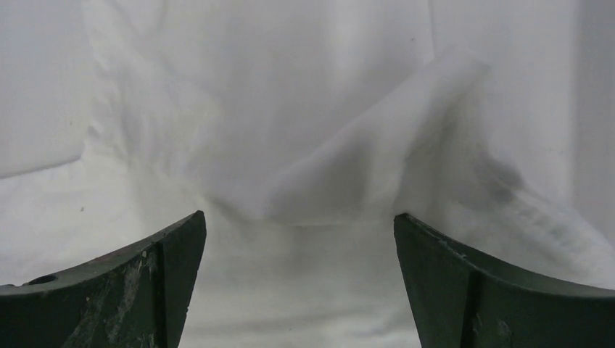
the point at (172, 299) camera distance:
109 millimeters
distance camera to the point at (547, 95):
142 millimeters
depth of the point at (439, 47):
145 millimeters
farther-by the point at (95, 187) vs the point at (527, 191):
25 millimeters
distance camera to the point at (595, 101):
140 millimeters
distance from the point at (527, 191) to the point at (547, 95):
45 millimeters
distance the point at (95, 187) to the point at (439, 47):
192 millimeters
